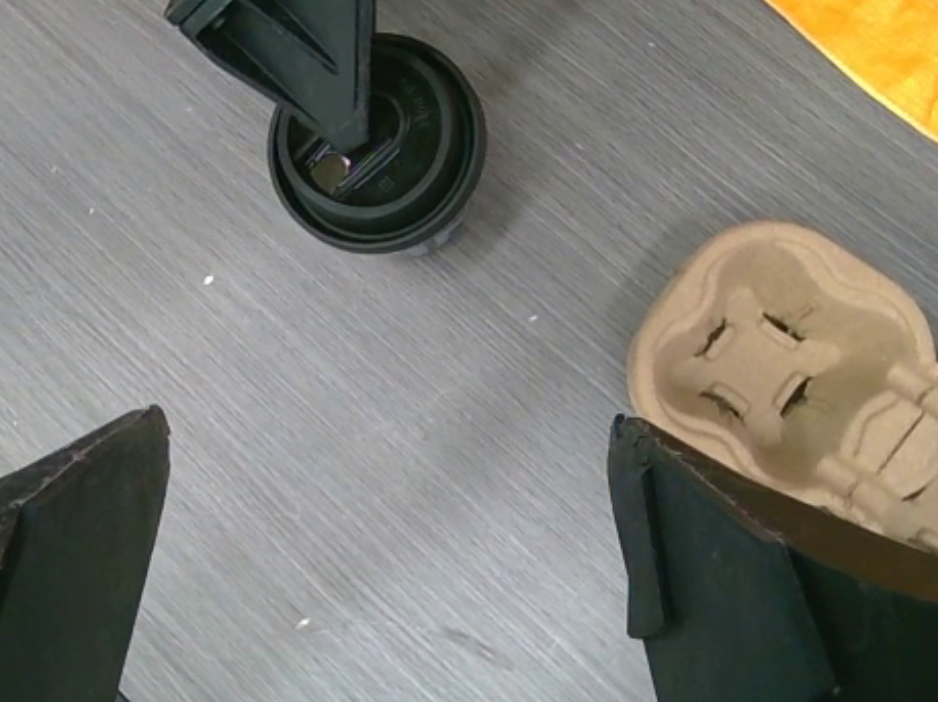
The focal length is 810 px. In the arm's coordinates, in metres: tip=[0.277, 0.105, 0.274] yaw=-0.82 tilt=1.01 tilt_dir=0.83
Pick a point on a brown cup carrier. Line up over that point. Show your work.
Brown cup carrier: at (785, 359)
Spot straight below the gripper: (461, 439)
Offset right in the image ≈ 0.150 m
Offset up in the image ≈ 0.036 m
Image right, in the arm's axes = (cos(yaw), sin(yaw)) = (cos(-0.82), sin(-0.82)) = (0.682, -0.731)
Image up, in the arm's axes = (-sin(yaw), cos(yaw)) = (0.731, 0.682)
Move = offset right × image right + offset up × image up = 0.150 × (0.682, -0.731) + 0.036 × (0.731, 0.682) = (0.129, -0.085) m
New position = tip + move = (0.277, 0.105) + (0.129, -0.085) = (0.406, 0.020) m
Length of the move = √(0.129² + (-0.085)²) = 0.154 m
Lined up before moving (within 0.02 m)? 0.154 ≥ 0.02, so no
